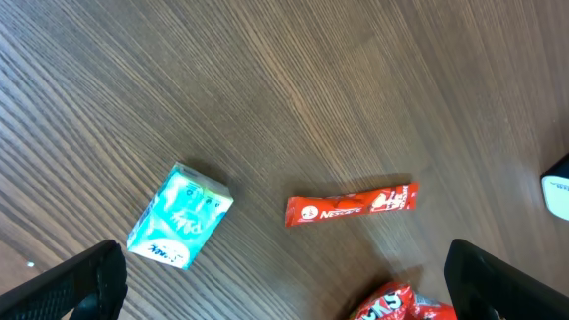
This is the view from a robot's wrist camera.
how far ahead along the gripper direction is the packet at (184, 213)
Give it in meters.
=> About 0.125 m
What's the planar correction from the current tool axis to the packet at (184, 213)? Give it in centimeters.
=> Left by 7.7 cm; down by 8.2 cm
